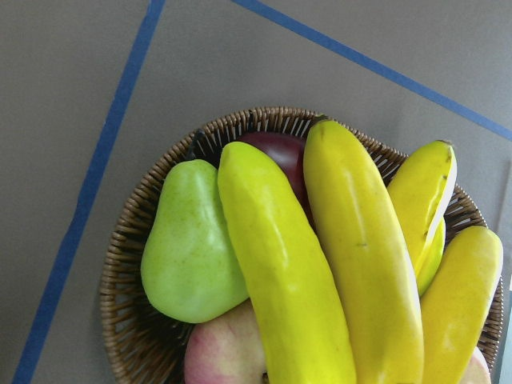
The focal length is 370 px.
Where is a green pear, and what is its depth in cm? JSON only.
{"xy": [193, 278], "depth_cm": 19.0}
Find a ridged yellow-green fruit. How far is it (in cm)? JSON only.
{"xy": [356, 222], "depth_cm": 18.1}
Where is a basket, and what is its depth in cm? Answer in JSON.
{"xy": [145, 340], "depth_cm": 22.7}
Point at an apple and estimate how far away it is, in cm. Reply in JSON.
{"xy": [225, 354], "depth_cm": 19.6}
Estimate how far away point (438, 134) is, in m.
0.35
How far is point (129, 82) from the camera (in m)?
0.25
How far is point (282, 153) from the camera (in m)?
0.22
